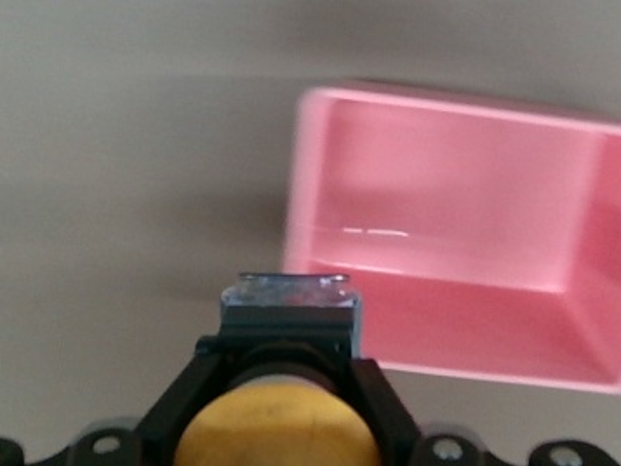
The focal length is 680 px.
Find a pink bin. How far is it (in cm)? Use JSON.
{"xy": [507, 237], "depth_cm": 32.9}
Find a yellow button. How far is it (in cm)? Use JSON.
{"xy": [279, 463], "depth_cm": 12.1}
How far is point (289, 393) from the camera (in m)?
0.125
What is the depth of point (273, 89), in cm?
31.0
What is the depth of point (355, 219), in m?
0.326
